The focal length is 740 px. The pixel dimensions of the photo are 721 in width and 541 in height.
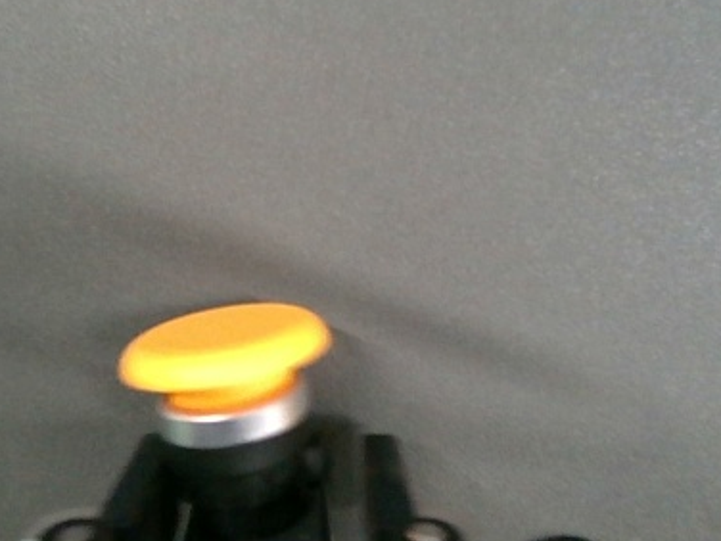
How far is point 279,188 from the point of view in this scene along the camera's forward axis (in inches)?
6.43

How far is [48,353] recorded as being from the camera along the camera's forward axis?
166 millimetres

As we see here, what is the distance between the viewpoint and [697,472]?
174 millimetres

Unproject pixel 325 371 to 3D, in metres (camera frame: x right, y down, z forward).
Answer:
(-0.008, 0.022, 0.169)

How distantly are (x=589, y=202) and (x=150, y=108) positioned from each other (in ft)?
0.33

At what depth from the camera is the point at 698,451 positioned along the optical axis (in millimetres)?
174

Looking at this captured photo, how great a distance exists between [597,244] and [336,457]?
75mm

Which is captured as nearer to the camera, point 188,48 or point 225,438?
point 225,438

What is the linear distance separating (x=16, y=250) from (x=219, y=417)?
68 millimetres

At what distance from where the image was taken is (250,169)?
163 millimetres

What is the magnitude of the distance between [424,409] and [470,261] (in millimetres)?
35

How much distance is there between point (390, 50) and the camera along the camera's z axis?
0.16m

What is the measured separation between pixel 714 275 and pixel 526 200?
0.04 meters

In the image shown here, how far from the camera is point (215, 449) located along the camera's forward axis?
134mm

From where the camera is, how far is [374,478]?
142 millimetres

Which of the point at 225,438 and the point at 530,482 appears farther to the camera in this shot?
the point at 530,482

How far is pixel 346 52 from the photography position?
16.0 centimetres

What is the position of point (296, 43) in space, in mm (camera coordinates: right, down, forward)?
(-14, -50, 160)

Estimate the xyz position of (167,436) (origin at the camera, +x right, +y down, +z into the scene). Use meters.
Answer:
(-0.036, 0.031, 0.137)

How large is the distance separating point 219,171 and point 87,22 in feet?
0.15
